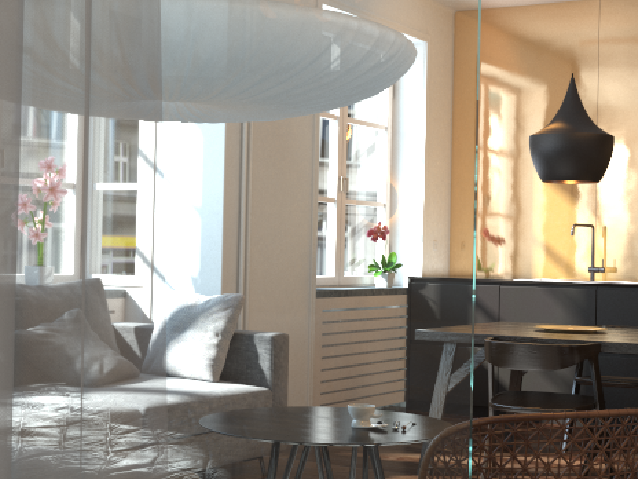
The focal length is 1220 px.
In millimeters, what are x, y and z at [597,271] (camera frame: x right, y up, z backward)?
(1832, -212, -8041)

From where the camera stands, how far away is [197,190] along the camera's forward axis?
2.09 m

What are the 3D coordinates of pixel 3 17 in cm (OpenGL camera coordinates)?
(-25, 17, -95)

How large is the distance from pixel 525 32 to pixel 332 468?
22.7 feet

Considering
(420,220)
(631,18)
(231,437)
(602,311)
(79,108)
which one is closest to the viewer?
(79,108)

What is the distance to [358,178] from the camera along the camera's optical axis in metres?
1.93

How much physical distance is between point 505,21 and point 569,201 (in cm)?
136

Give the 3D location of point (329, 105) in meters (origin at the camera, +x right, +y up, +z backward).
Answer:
(0.02, 0.22, -1.96)

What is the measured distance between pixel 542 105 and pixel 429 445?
268 inches

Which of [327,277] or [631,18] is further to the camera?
[631,18]

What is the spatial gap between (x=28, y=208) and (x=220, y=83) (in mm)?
1062

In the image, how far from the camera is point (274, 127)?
2017 mm

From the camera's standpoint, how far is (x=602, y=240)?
817 centimetres

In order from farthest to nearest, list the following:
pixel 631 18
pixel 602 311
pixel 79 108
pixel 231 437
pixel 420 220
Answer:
pixel 631 18, pixel 602 311, pixel 231 437, pixel 420 220, pixel 79 108

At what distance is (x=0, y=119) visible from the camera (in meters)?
0.94

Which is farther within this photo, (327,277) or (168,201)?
(168,201)

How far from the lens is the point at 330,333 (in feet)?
6.41

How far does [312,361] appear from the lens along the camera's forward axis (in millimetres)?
1970

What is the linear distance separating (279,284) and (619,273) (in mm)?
6448

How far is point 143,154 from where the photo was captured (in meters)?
1.11

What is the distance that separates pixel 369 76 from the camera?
1.93 meters

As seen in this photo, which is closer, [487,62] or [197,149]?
[197,149]

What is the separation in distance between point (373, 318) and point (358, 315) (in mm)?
27
